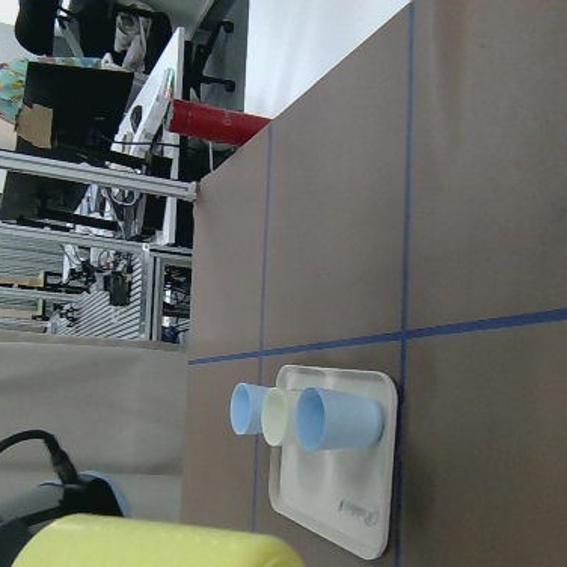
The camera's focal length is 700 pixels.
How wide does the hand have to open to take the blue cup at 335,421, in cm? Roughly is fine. 6
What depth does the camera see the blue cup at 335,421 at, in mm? 782
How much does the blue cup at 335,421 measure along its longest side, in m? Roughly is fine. 0.10
